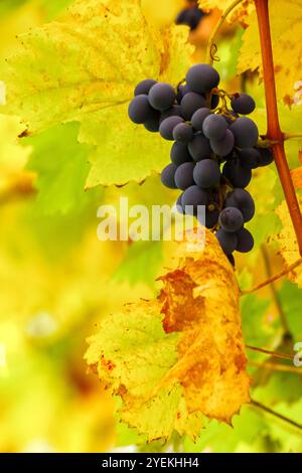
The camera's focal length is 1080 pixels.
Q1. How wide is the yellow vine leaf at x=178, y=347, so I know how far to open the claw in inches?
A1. 3.4 in or so.

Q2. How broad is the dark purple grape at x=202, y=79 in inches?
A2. 0.6 in or so.

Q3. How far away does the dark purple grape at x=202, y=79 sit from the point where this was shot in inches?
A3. It's 19.7 in away.

